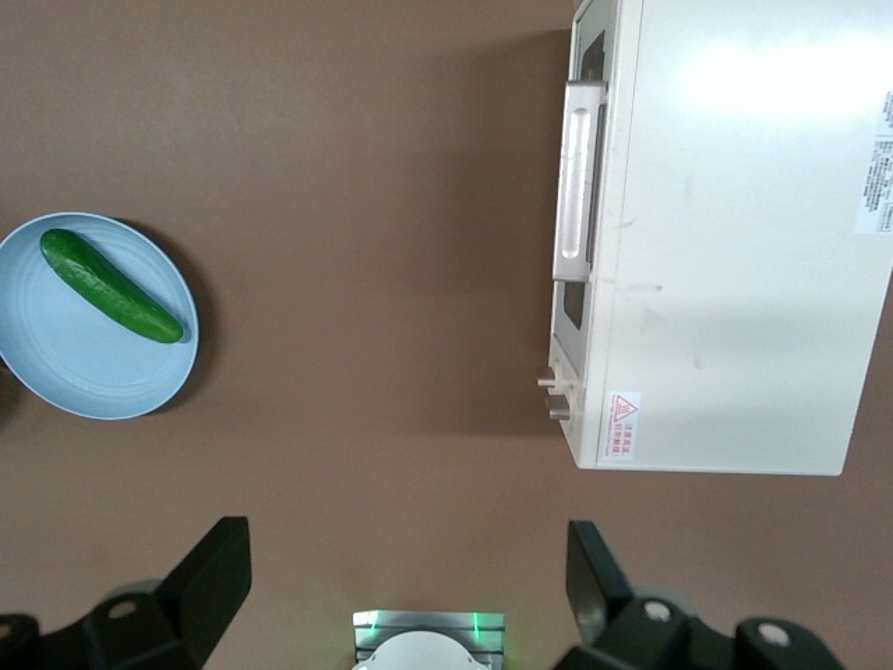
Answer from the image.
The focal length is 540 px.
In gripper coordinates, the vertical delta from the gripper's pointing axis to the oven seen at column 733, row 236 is 93 millimetres up.
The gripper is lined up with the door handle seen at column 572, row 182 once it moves 91 millimetres to the right and 131 millimetres up.
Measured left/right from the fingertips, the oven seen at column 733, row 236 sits 197 millimetres to the right.
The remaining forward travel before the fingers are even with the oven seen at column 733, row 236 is 220 millimetres.
